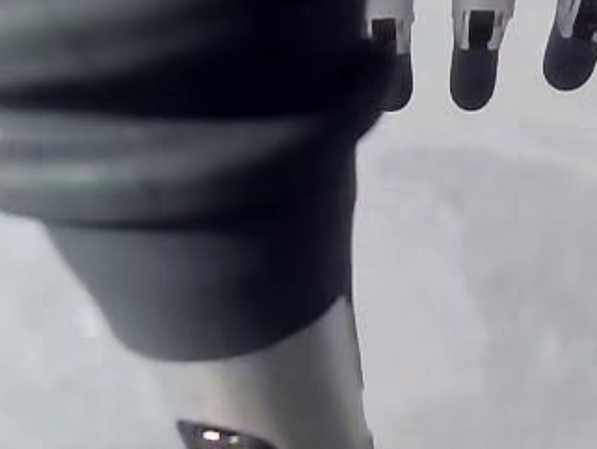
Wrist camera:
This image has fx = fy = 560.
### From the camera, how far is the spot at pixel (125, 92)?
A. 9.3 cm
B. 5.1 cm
B.

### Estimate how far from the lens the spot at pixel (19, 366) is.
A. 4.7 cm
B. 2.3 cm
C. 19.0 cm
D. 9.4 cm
C.

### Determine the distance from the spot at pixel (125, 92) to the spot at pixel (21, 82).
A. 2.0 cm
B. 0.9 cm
B.

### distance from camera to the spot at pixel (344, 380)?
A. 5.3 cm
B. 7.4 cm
B.

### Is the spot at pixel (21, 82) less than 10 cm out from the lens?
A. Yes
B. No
A.

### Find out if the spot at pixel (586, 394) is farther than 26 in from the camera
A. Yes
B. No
B.

